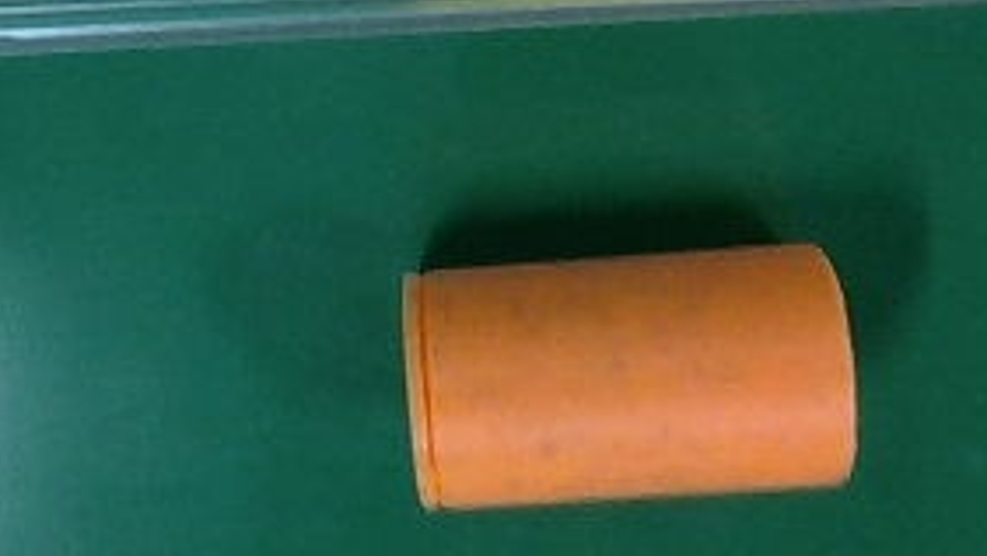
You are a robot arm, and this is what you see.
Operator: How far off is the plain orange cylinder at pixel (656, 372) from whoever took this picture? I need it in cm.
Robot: Close to 30.3 cm.
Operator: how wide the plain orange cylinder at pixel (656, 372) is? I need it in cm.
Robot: Around 4.5 cm, I'd say.
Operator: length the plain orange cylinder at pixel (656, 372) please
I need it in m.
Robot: It comes to about 0.081 m.
